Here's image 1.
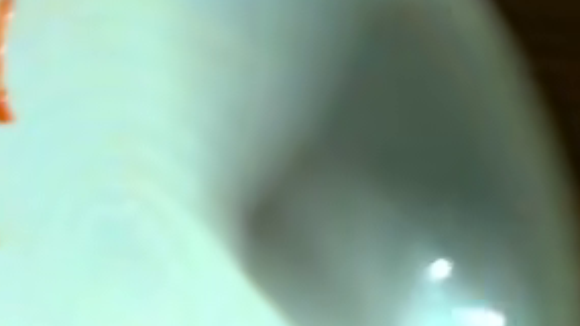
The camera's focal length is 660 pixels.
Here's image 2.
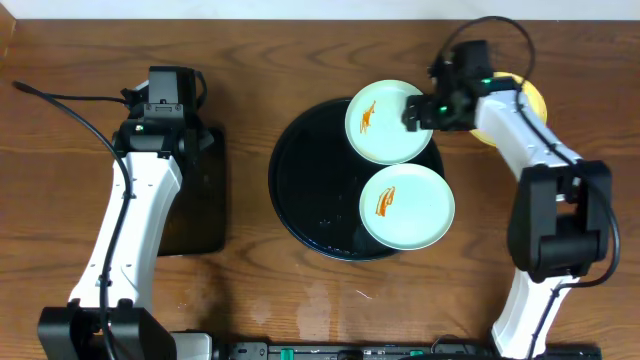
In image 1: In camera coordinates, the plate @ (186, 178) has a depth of 15.9 centimeters.
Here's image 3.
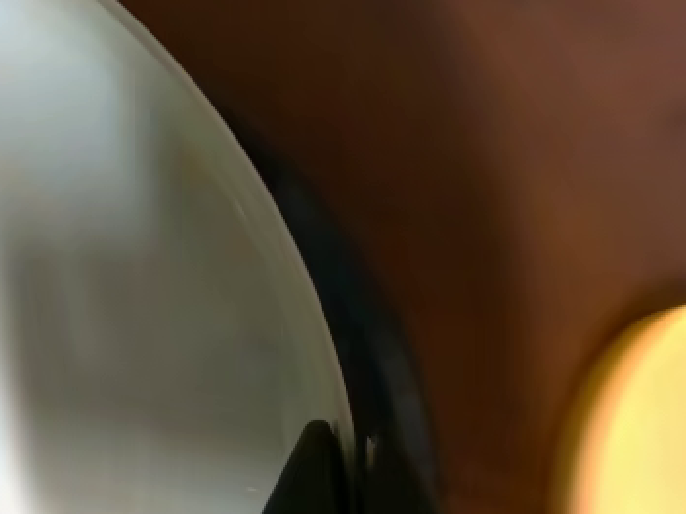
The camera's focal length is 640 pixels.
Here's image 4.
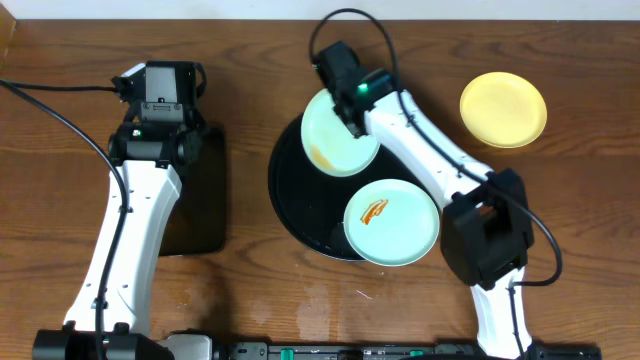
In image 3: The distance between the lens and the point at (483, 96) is 26.2 centimeters.
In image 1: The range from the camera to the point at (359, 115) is 14.3 centimeters.
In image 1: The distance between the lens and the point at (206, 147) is 15.6 centimeters.
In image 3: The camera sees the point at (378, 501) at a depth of 7.1 centimeters.
